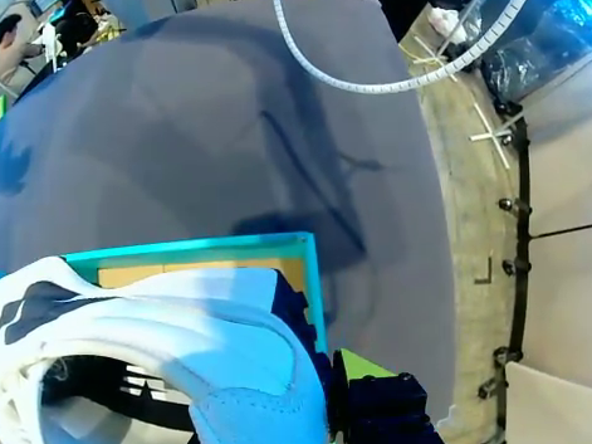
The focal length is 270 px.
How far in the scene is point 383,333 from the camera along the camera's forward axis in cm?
35.3

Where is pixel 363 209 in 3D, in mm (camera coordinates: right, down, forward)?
(101, -20, 390)

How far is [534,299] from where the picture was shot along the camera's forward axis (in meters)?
0.930

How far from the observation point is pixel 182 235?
0.381 m

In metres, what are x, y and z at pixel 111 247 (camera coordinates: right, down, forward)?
(-0.321, 0.034, 0.378)

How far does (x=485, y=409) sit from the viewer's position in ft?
3.189

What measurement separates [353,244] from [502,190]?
1434 mm

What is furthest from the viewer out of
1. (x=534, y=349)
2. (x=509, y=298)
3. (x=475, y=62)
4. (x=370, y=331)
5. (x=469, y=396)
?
(x=475, y=62)

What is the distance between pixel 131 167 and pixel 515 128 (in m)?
2.031

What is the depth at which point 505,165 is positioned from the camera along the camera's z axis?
124.9cm

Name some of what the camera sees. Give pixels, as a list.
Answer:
- shoebox (314,299)
- shoe (143,344)

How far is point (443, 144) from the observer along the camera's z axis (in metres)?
1.264

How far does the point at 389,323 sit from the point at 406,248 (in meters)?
0.118

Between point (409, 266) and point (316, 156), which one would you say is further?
point (316, 156)

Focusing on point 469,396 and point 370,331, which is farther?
point 469,396

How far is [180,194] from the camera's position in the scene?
395 mm

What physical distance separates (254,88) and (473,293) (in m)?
1.337

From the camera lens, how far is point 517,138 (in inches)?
48.71
